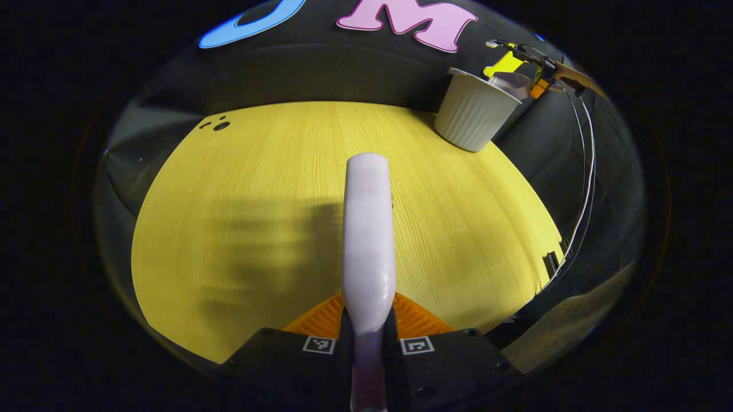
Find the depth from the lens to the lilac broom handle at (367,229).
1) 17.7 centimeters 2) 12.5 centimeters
2) 12.5 centimeters
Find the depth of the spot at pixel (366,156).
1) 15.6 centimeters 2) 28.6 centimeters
1) 15.6 centimeters
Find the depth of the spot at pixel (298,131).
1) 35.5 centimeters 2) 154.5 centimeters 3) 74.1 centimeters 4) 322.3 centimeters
1) 35.5 centimeters
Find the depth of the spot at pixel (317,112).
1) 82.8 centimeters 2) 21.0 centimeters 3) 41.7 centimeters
3) 41.7 centimeters
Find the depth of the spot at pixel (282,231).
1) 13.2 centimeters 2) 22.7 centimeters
2) 22.7 centimeters
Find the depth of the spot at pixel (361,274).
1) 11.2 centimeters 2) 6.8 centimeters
1) 11.2 centimeters
